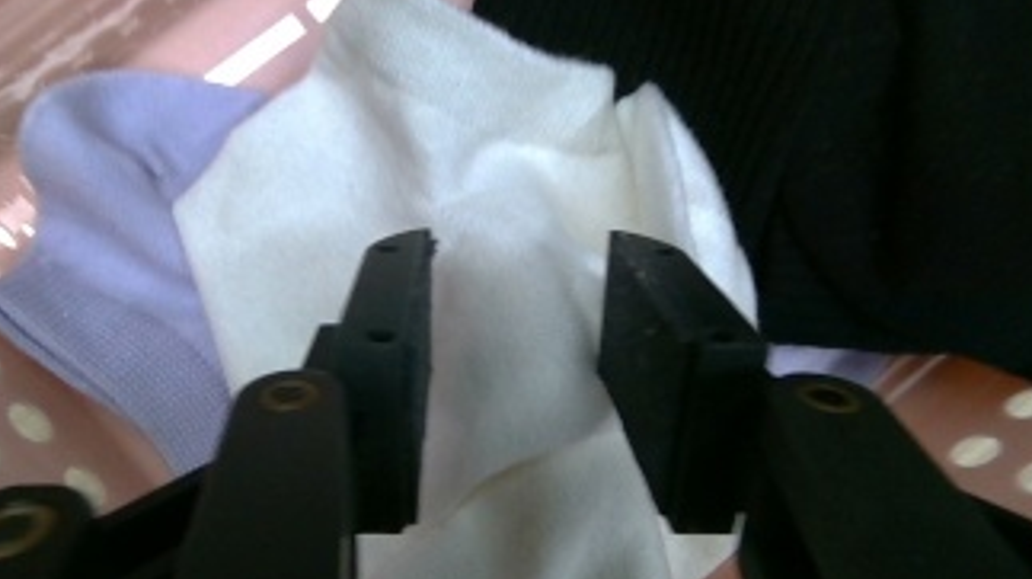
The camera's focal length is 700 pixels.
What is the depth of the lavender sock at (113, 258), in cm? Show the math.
True span ≈ 6.3 cm
Endpoints: (95, 396), (139, 76)
Span in the image = √((139 - 95)² + (396 - 76)²) = 323 px
Depth = focal length · true span / span in the image = 700 · 6.3 / 323 = 13.7 cm
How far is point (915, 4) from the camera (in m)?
0.13
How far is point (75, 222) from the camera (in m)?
0.14
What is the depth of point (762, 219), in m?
0.13
